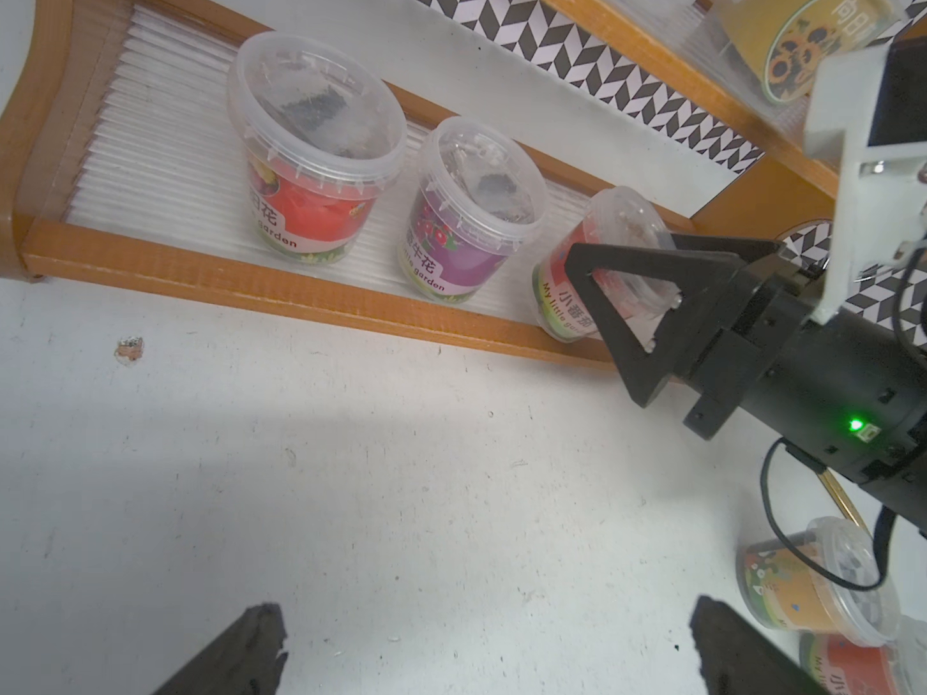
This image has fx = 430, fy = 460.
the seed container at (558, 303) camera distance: 26.0 cm
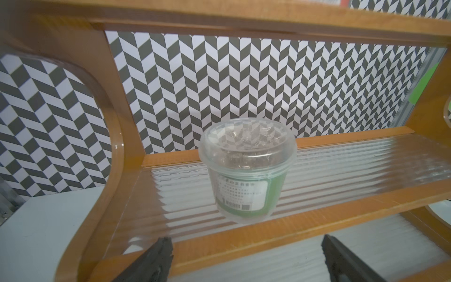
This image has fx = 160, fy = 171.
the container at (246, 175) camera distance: 10.2 cm
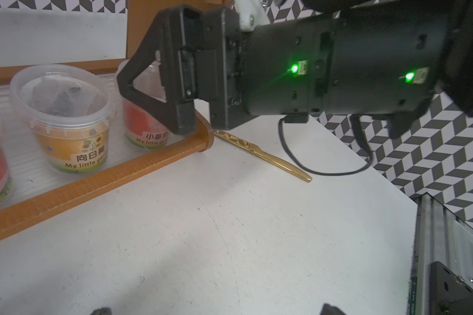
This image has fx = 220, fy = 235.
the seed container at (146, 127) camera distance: 24.5 cm
